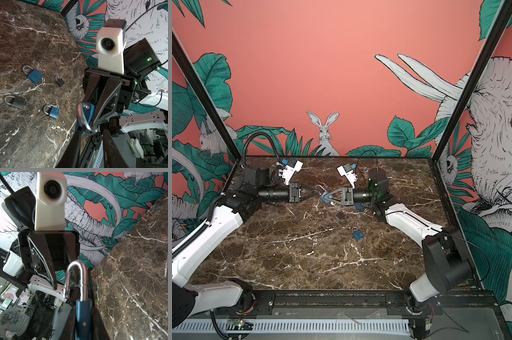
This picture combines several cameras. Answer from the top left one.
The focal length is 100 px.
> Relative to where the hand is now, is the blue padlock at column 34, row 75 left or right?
left
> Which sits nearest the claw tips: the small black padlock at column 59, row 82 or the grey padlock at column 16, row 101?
the grey padlock
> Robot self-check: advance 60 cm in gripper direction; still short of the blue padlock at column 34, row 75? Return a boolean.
false
